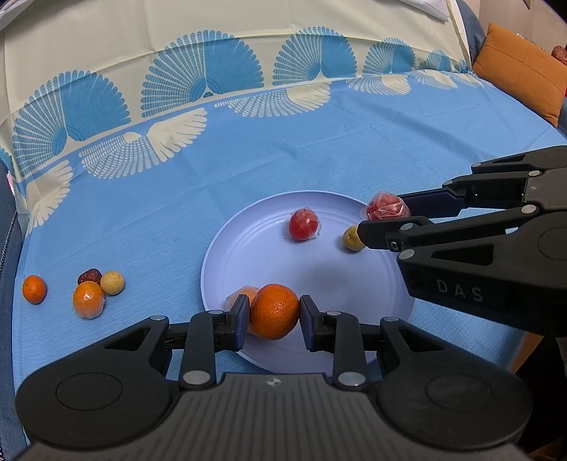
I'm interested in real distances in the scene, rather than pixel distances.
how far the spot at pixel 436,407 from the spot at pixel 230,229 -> About 0.252 m apart.
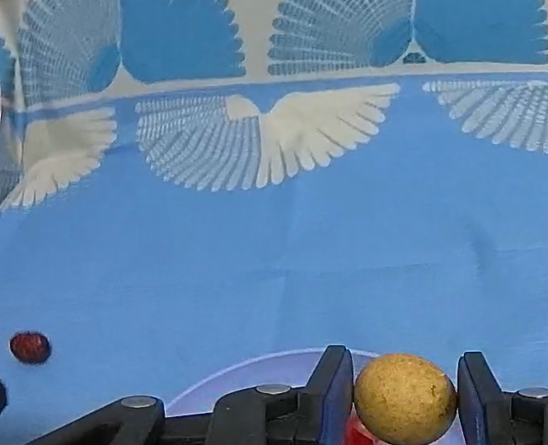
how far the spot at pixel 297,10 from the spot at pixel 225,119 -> About 0.131 m apart.
